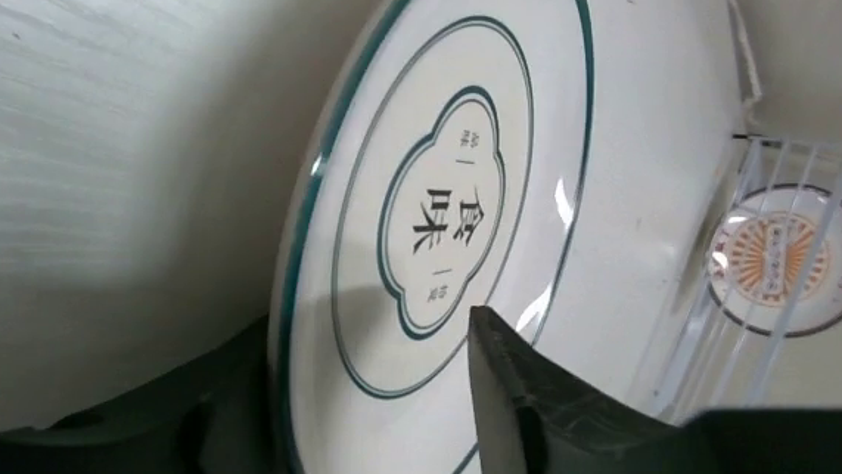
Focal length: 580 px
how far from the plate at x=438, y=194 are the gripper tips right now
Tell me briefly. Answer: roughly 38 millimetres
